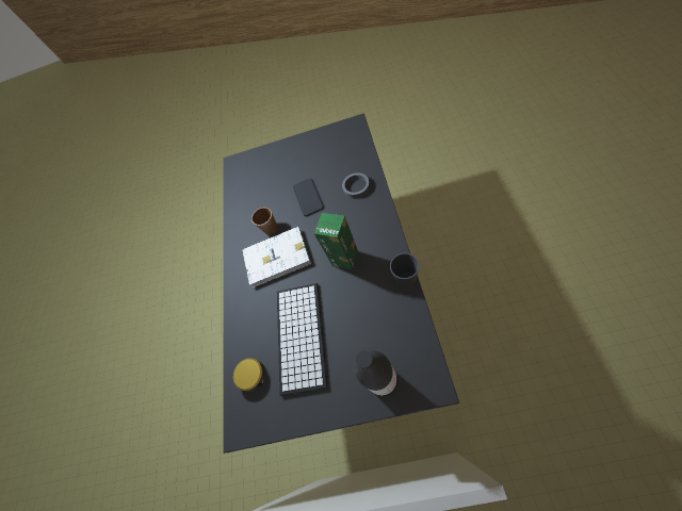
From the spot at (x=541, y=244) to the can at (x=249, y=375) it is 164 centimeters.
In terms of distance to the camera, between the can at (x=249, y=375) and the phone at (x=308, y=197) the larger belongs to the phone.
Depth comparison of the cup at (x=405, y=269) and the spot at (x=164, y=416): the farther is the spot at (x=164, y=416).
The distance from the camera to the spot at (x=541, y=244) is 178 centimeters.
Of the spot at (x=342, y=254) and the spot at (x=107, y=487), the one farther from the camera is the spot at (x=107, y=487).
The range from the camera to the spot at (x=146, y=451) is 174 centimeters.
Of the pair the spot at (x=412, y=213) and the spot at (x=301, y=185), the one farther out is the spot at (x=412, y=213).
